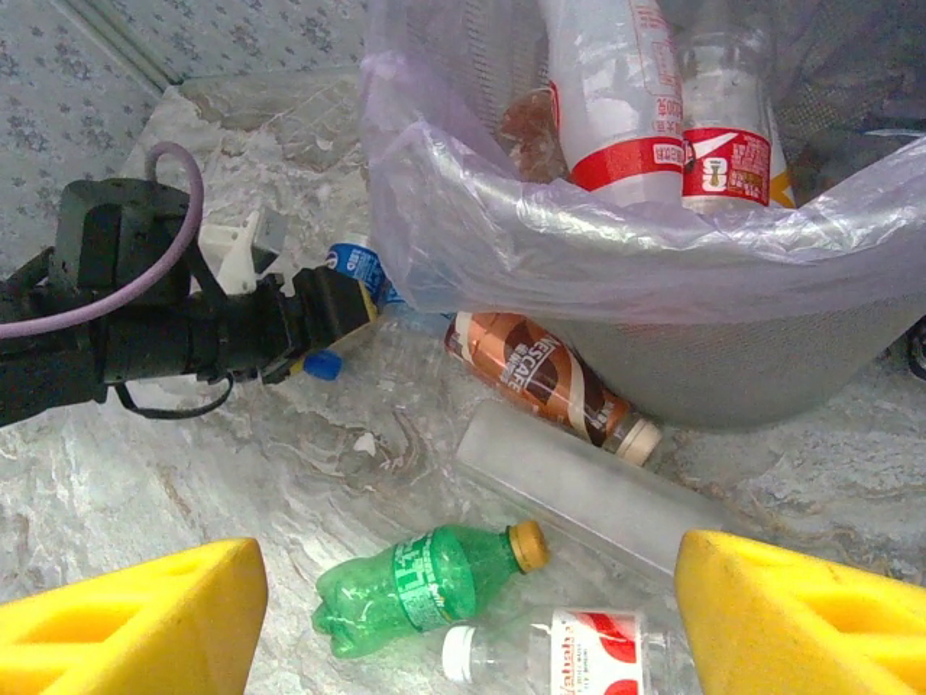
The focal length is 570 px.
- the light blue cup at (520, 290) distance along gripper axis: light blue cup not visible
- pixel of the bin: (810, 333)
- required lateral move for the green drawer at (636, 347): green drawer not visible
